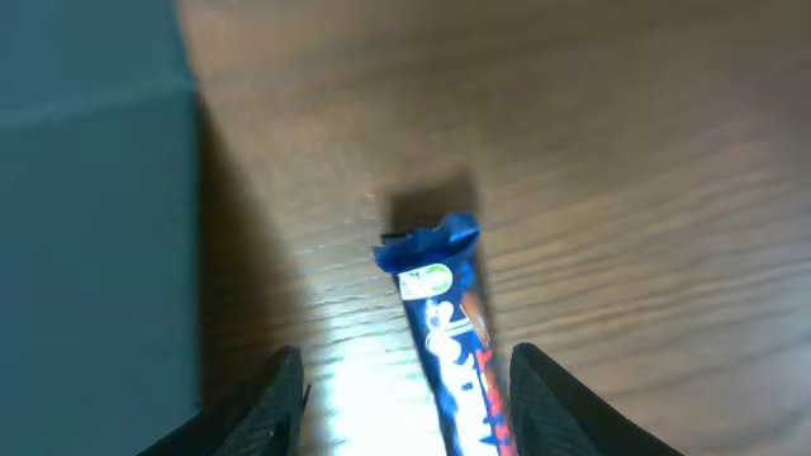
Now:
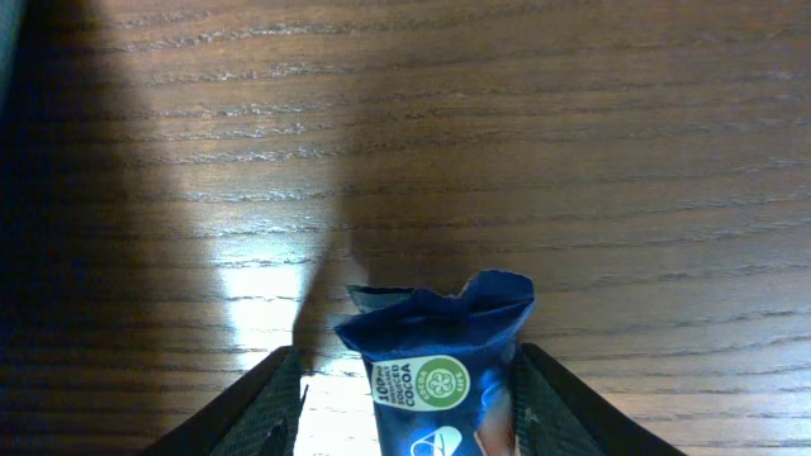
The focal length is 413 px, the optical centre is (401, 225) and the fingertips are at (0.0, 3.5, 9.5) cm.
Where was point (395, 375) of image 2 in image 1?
[412, 279]
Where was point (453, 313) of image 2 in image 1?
[437, 242]
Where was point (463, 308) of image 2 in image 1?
[442, 239]
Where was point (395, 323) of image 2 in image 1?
[409, 254]
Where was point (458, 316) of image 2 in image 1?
[440, 243]
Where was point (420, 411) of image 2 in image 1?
[428, 297]
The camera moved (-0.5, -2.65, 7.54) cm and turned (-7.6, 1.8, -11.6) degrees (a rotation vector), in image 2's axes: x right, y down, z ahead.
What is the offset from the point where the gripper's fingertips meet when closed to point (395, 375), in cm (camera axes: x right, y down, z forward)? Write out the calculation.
Same point in image 1: (412, 279)
Lens distortion: small
With the camera's turn undone = (412, 279) rotated by (7.6, -1.8, 11.6) degrees = (394, 224)
Disparity in y = 224 - 375 = -151 px
Pixels from centre = 224 - 225 = -1 px
Depth = (focal length * move down - pixels from centre * move ahead) / disparity = (413 * (-2.65) - (-1) * 7.54) / (-151) = (-1094.45 - (-7.54)) / (-151) = -1086.91 / (-151) = 7.2 cm
Right of the camera = (x - centre x) * depth / focal length = (395 - 401) * 7.2 / 413 = -0.1 cm
Down from the camera = (y - centre y) * depth / focal length = (375 - 225) * 7.2 / 413 = 2.6 cm
From the fingertips = (right, down, depth) - fingertips = (-0.1, 2.6, 7.2) - (0.0, 3.5, 9.5) = (-0.1, -0.9, -2.3) cm
Is that point where the fingertips would close? maybe
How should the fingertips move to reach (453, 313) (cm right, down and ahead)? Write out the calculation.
Same point in image 1: (437, 242)
Lens distortion: small
With the camera's turn undone = (437, 242) rotated by (7.6, -1.8, 11.6) degrees = (425, 193)
Disparity in y = 193 - 313 = -120 px
Pixels from centre = 193 - 225 = -32 px
Depth = (focal length * move down - pixels from centre * move ahead) / disparity = (413 * (-2.65) - (-32) * 7.54) / (-120) = (-1094.45 - (-241.28)) / (-120) = -853.17 / (-120) = 7.1 cm
Right of the camera = (x - centre x) * depth / focal length = (453 - 401) * 7.1 / 413 = 0.9 cm
Down from the camera = (y - centre y) * depth / focal length = (313 - 225) * 7.1 / 413 = 1.5 cm
From the fingertips = (right, down, depth) - fingertips = (0.9, 1.5, 7.1) - (0.0, 3.5, 9.5) = (0.9, -2.0, -2.4) cm
Is that point where the fingertips would close? no
